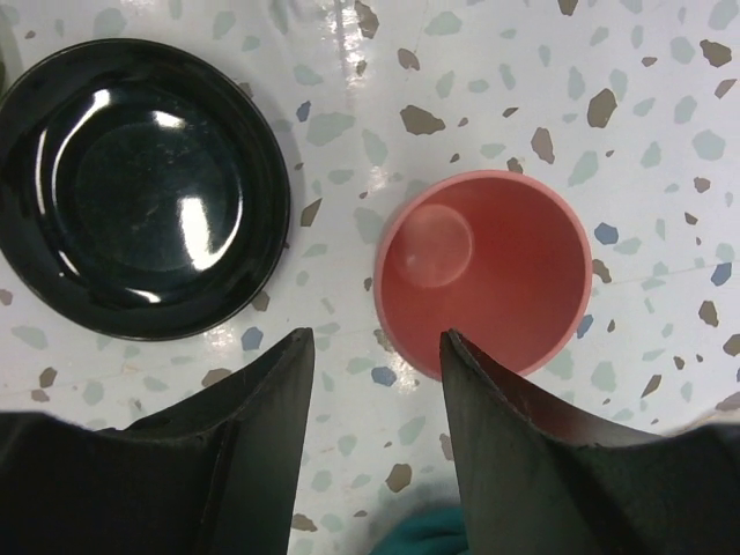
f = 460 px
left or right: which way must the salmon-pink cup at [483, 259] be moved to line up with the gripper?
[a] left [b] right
a
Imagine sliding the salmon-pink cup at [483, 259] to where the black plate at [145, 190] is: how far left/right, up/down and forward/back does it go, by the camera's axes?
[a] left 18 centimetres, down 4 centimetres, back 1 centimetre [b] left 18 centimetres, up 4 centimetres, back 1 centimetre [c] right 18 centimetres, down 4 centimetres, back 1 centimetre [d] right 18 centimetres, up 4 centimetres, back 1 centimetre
b
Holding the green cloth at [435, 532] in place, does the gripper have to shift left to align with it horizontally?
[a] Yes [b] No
b
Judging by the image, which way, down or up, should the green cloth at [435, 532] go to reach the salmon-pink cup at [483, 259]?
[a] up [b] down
a
